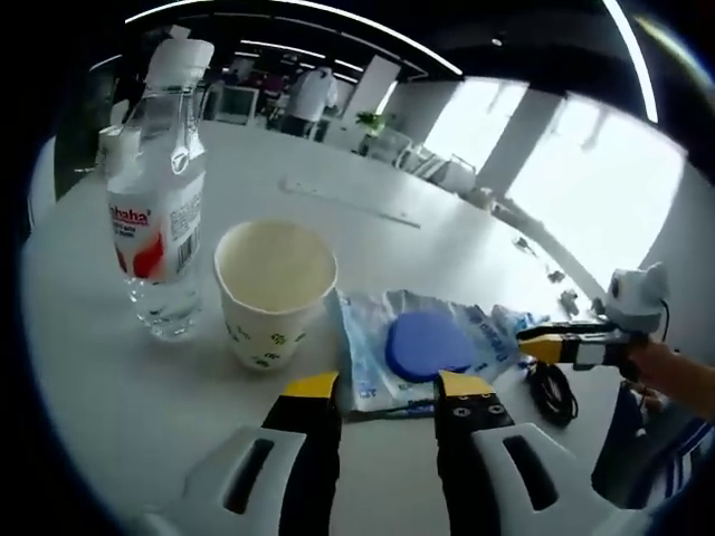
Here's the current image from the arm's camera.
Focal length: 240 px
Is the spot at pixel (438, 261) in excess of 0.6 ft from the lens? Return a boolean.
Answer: true
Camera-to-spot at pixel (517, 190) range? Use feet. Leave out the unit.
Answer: 7.6
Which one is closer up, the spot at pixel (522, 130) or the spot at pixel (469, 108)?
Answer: spot at pixel (522, 130)
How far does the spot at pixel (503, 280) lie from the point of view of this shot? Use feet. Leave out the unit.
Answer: 1.6
